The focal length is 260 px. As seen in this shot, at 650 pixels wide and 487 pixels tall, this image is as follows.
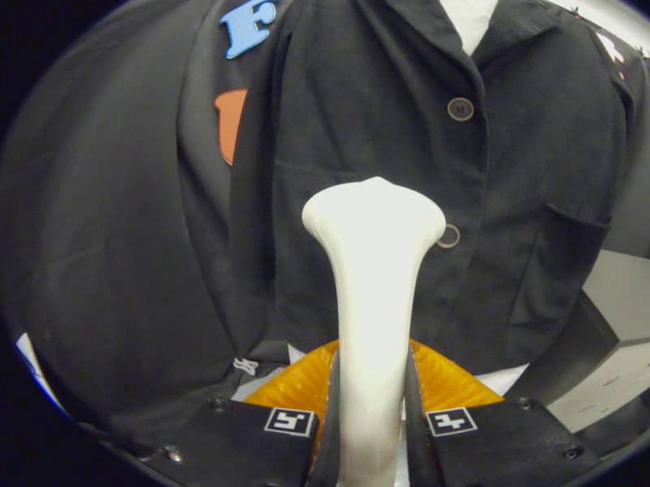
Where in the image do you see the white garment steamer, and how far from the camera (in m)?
(374, 268), 0.126 m

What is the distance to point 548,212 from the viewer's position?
165 millimetres

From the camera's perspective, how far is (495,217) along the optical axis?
182mm

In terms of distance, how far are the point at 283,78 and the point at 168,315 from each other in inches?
40.14

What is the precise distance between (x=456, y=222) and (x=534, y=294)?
5.18 inches

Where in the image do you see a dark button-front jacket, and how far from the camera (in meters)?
[378, 130], 0.188 meters

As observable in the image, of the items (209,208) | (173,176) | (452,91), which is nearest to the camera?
(452,91)

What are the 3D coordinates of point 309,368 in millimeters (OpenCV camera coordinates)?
(-10, 67, 109)

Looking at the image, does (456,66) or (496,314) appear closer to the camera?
(456,66)

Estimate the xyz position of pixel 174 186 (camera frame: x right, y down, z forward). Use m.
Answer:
(-0.508, -0.205, 0.733)

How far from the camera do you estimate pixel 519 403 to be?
0.167ft

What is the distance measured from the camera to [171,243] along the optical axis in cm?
79.1

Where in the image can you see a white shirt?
(469, 13)

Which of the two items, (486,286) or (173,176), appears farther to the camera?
(173,176)

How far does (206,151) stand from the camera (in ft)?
2.360

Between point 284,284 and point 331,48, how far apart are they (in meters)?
0.266

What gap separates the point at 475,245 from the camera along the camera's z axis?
0.638 ft

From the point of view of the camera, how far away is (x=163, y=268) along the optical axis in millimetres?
795

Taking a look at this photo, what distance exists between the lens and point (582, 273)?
17.1cm

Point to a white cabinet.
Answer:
[641,332]

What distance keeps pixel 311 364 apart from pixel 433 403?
60mm
